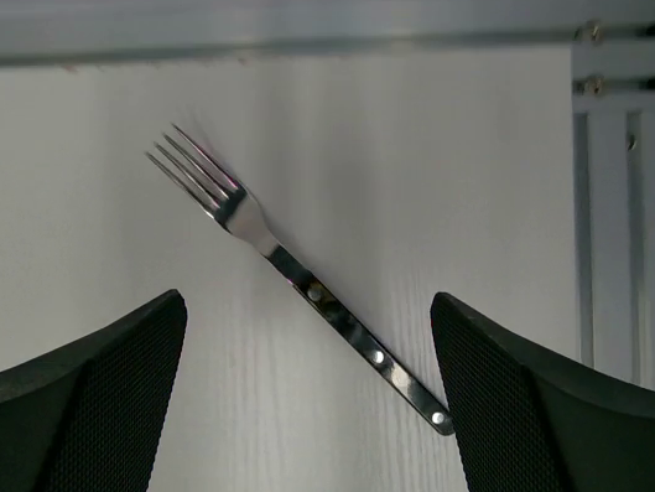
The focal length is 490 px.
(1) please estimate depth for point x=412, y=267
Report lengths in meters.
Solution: 0.28 meters or so.
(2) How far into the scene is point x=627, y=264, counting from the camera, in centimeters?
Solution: 28 centimeters, roughly.
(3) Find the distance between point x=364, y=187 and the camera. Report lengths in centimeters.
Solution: Roughly 28 centimeters.
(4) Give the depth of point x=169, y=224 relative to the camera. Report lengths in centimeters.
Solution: Somewhere near 28 centimeters.
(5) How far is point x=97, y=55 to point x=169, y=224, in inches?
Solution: About 4 inches.
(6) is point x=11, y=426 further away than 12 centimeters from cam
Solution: No
